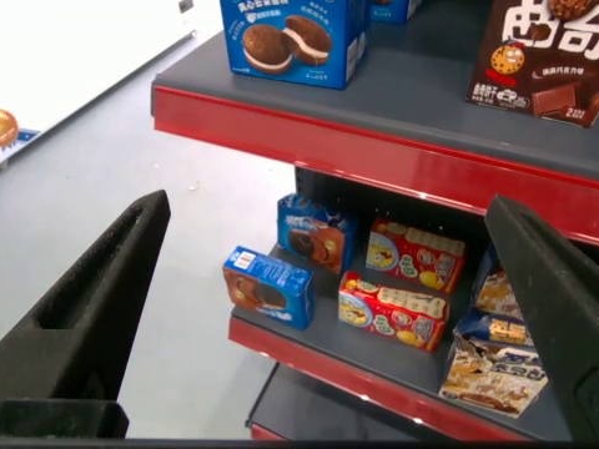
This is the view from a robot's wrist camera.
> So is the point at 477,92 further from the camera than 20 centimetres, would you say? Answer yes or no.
yes
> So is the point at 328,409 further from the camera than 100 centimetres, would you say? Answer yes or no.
no
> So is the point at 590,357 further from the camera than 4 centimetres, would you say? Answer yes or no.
yes
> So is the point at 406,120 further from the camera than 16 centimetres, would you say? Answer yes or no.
yes
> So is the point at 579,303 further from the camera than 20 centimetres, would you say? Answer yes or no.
no
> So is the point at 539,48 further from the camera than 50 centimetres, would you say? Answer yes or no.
no
